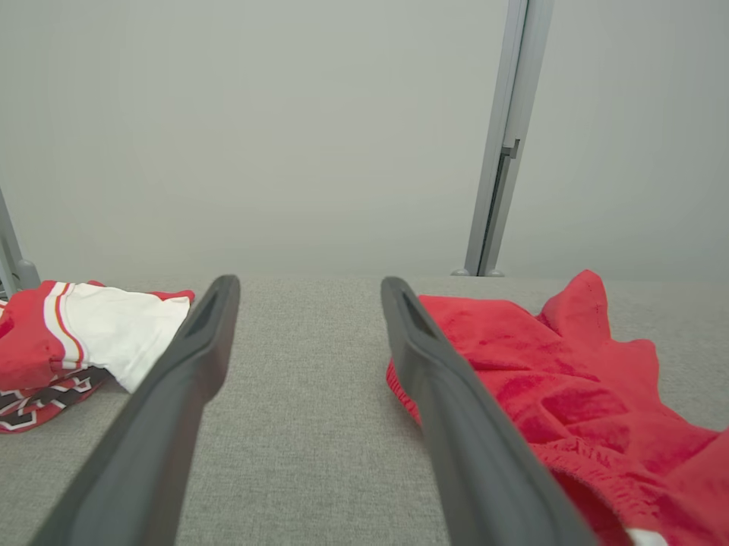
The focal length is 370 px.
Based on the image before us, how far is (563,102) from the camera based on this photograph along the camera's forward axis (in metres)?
0.67

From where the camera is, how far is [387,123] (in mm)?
669

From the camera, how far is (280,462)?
0.23 meters

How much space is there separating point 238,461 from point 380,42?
2.113ft

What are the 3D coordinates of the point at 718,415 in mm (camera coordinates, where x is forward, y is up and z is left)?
(290, -104, -259)

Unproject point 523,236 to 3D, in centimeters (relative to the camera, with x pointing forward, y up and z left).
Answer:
(78.0, 7.2, -31.6)

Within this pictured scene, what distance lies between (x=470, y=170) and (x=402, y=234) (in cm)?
17.4

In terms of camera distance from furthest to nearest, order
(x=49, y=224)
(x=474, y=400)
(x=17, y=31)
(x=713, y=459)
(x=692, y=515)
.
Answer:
(x=49, y=224) > (x=17, y=31) > (x=713, y=459) > (x=692, y=515) > (x=474, y=400)

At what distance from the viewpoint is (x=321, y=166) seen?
2.279 ft

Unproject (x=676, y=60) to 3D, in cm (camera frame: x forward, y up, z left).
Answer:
(64.6, 35.9, -52.4)

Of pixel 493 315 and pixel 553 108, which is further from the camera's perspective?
pixel 553 108

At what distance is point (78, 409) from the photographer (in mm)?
254

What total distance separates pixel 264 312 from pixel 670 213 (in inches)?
31.96

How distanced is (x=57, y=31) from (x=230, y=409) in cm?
74.3

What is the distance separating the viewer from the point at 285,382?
0.949 feet

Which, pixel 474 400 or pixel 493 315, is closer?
pixel 474 400

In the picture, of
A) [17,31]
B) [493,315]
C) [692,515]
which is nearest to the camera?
[692,515]

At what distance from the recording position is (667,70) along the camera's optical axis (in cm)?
65.2

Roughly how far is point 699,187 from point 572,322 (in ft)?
2.11

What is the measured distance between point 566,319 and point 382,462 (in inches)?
8.06

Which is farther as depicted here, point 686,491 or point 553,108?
point 553,108

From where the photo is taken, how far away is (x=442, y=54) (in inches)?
24.68

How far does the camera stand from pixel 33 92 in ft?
1.96
